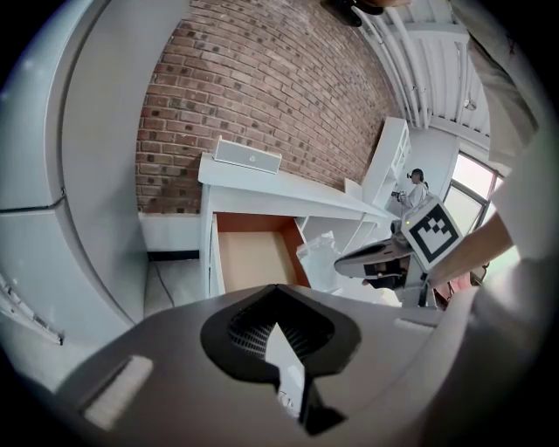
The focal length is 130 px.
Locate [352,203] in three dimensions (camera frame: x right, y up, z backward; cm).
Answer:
(41.0, 10.1, -67.6)

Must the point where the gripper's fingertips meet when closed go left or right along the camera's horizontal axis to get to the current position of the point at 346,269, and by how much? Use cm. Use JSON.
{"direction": "right", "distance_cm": 10.3}

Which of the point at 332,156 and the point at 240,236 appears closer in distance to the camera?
the point at 240,236

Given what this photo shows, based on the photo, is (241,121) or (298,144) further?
(298,144)

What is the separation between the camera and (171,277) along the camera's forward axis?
0.687 meters

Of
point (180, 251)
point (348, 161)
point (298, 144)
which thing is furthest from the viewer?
point (348, 161)

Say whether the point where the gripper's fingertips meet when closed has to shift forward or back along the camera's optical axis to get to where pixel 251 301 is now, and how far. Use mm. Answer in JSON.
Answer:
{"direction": "back", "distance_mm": 30}

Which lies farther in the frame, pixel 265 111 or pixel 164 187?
pixel 265 111

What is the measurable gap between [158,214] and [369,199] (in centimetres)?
205.8

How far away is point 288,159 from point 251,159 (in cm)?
57.3

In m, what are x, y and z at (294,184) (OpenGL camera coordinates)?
(0.058, 0.134, -0.458)

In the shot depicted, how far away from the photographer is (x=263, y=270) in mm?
418

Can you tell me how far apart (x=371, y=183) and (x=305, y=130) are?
1.153 meters

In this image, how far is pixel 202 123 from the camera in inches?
21.09

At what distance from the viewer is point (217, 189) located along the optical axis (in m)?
0.257

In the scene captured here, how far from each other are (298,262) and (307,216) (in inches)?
6.64

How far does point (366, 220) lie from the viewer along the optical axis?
783 millimetres

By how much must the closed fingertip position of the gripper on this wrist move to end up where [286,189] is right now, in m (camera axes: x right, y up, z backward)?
(0.010, 0.130, -0.200)

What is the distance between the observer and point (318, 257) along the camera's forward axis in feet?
0.705

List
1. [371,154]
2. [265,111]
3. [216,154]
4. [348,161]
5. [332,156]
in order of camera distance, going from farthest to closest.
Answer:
[371,154], [348,161], [332,156], [265,111], [216,154]

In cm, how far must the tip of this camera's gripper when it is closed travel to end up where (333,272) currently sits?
14.6

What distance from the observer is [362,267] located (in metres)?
0.171

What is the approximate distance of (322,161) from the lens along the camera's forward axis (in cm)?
110.6

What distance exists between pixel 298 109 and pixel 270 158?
0.620m

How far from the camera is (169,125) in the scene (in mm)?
454

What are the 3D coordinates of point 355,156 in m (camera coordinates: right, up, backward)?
(0.905, 0.766, -1.327)

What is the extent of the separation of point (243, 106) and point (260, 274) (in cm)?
84.8
